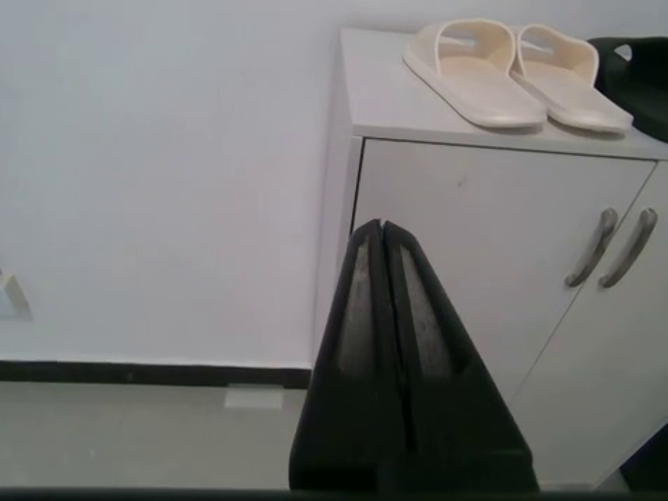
(1) Which of these is closer to the viewer: the point at (x=173, y=105) or the point at (x=77, y=265)?
Solution: point at (x=173, y=105)
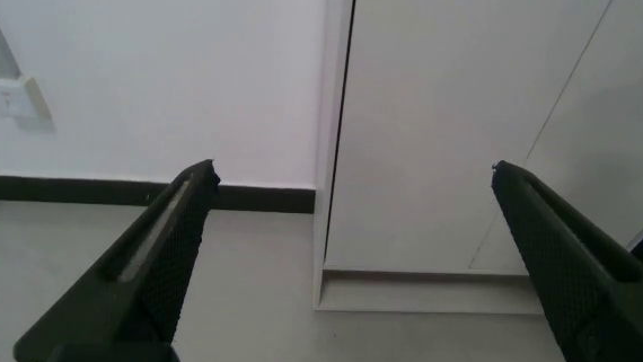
(2) Which of these is closer to the viewer: the point at (x=381, y=270) or the point at (x=465, y=79)?
Solution: point at (x=465, y=79)
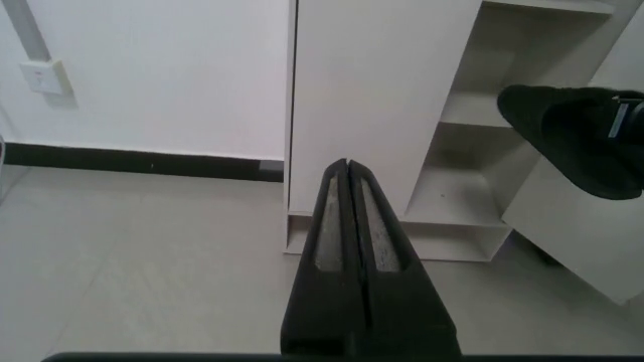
(3) Which of these is closer to the viewer: the point at (x=422, y=103) or the point at (x=11, y=112)?
Solution: point at (x=422, y=103)
